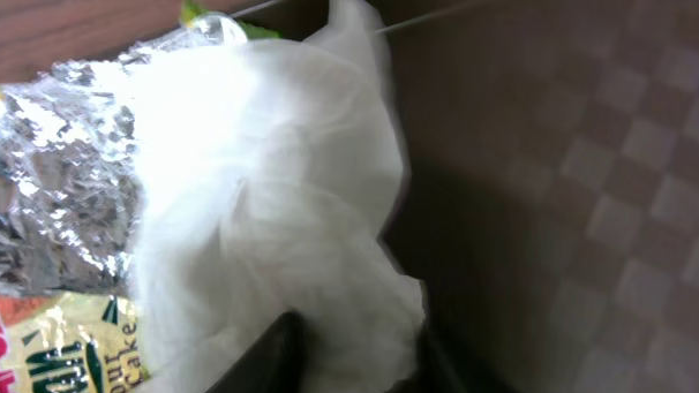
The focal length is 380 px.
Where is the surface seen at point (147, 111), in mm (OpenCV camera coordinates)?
(-55, -23, 103)

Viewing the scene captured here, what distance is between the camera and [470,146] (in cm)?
10.9

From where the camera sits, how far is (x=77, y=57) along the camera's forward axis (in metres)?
0.138

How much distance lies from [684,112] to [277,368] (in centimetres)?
12.7

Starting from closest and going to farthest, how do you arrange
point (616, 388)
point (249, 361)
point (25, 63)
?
point (249, 361), point (616, 388), point (25, 63)

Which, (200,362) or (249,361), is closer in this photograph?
(249,361)

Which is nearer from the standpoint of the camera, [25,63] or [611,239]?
[611,239]

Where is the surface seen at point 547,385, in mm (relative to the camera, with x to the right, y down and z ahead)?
(51, 48, 94)

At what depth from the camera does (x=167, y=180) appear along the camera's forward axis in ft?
0.340

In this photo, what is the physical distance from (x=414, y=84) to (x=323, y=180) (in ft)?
0.141

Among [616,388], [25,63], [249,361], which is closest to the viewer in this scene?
[249,361]

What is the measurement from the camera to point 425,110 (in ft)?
0.371

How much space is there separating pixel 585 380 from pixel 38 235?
13.8 centimetres

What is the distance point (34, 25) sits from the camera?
143 mm

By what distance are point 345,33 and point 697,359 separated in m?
0.130

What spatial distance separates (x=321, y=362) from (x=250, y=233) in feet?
0.123

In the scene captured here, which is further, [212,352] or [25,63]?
[25,63]

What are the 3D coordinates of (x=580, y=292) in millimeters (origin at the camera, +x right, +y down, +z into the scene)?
(61, 25, 97)

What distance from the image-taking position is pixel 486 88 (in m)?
0.112

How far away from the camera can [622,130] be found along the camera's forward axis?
0.343ft

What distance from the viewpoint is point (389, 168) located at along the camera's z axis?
0.108m

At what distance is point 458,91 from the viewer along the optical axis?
0.371ft

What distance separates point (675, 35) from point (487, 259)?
0.088 metres
